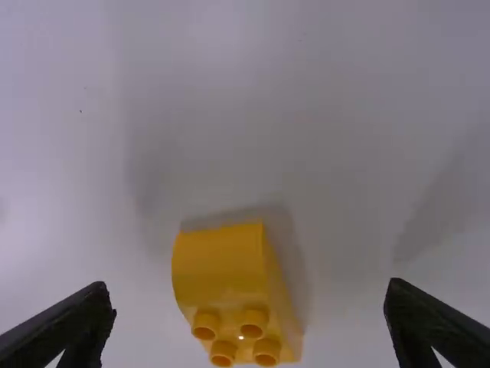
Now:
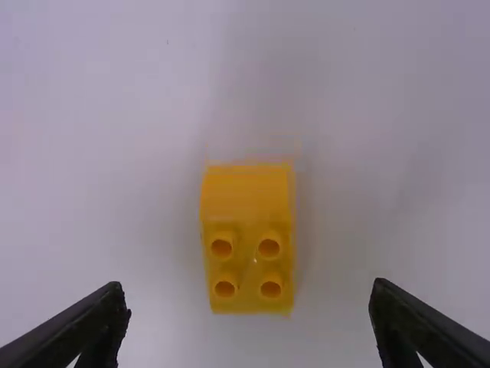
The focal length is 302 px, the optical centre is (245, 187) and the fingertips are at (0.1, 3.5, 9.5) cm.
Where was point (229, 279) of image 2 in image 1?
[222, 353]
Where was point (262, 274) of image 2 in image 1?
[253, 348]
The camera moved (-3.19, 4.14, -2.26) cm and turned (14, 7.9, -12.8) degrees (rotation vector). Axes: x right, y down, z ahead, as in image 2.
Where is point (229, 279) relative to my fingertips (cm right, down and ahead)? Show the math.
Same point in image 1: (222, 353)
Lens distortion: small
With the camera's turn undone = (222, 353) rotated by (-14, -7.9, 12.8) degrees = (116, 457)
Shift in y = 457 - 279 = 178 px
Pixels from centre = 457 - 187 = 270 px
Depth = (focal length × move down - pixels from centre × move ahead) / shift = (302 × 4.14 - 270 × (-2.26)) / 178 = (1250.28 - (-610.2)) / 178 = 1860.48 / 178 = 10.5 cm
Right of the camera = (x - centre x) × depth / focal length = (229 - 245) × 10.5 / 302 = -0.6 cm
Down from the camera = (y - centre y) × depth / focal length = (279 - 187) × 10.5 / 302 = 3.2 cm
From the fingertips = (right, down, depth) - fingertips = (-0.6, 3.2, 10.5) - (0.1, 3.5, 9.5) = (-0.7, -0.3, 1.0) cm
Between the fingers? maybe
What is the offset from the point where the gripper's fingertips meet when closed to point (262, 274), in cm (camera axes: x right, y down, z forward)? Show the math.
Same point in image 1: (253, 348)
Lens distortion: small
With the camera's turn undone = (253, 348) rotated by (-14, -7.9, 12.8) degrees = (156, 455)
Shift in y = 455 - 274 = 181 px
Pixels from centre = 455 - 187 = 268 px
Depth = (focal length × move down - pixels from centre × move ahead) / shift = (302 × 4.14 - 268 × (-2.26)) / 181 = (1250.28 - (-605.68)) / 181 = 1855.96 / 181 = 10.3 cm
Right of the camera = (x - centre x) × depth / focal length = (262 - 245) × 10.3 / 302 = 0.6 cm
Down from the camera = (y - centre y) × depth / focal length = (274 - 187) × 10.3 / 302 = 3.0 cm
From the fingertips = (right, down, depth) - fingertips = (0.6, 3.0, 10.3) - (0.1, 3.5, 9.5) = (0.5, -0.5, 0.8) cm
Between the fingers? maybe
